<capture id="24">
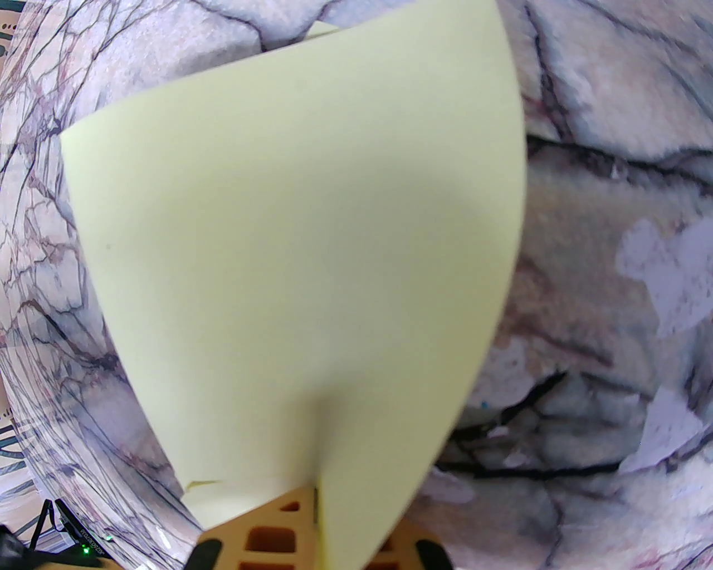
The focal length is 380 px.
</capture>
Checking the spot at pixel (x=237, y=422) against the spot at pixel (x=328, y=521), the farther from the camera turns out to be the spot at pixel (x=237, y=422).
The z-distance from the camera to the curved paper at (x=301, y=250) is 8.0 centimeters.
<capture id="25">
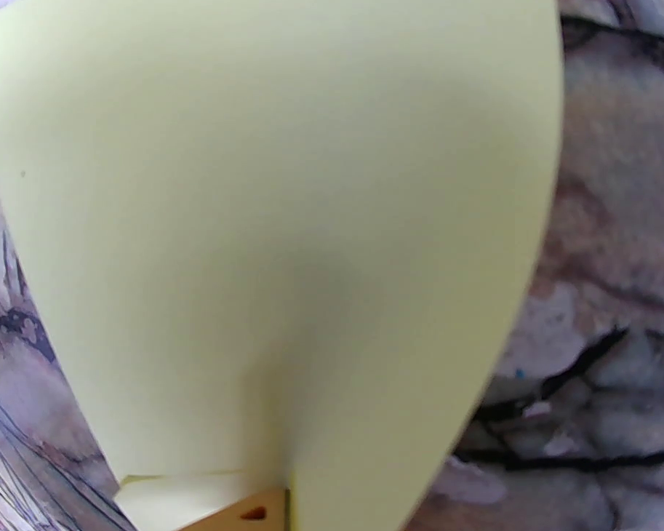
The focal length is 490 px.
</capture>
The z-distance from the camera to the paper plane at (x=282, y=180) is 7.8 centimeters.
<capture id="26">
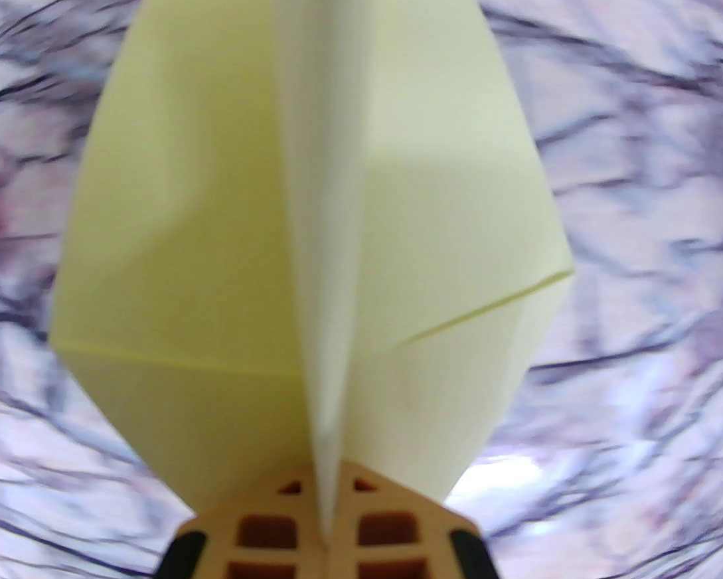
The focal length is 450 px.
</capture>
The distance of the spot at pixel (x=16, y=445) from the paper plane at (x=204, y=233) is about 14.7 centimeters.
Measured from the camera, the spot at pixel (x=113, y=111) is 7.5 centimeters away.
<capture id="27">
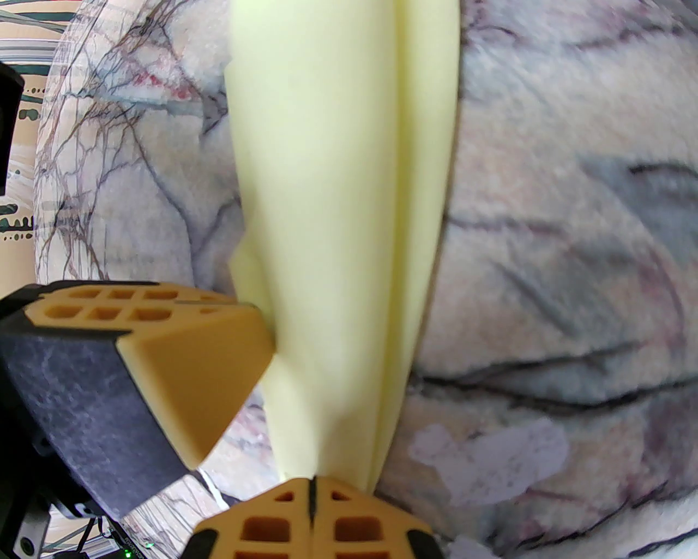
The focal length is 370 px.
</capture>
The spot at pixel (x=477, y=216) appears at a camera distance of 6.2 centimeters.
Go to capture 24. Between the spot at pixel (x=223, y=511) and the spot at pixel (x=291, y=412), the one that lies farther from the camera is the spot at pixel (x=223, y=511).
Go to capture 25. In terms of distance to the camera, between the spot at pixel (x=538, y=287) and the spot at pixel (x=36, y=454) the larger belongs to the spot at pixel (x=36, y=454).
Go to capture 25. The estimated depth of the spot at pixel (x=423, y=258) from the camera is 7.3 centimeters.
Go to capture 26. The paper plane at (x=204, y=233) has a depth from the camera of 8.0 centimeters.
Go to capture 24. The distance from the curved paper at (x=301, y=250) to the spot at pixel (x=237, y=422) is 5.4 centimeters.
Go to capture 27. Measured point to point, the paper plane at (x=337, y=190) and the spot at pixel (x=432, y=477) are 6.8 centimeters apart.
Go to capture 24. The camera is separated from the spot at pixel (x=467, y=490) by 7.3 centimeters.
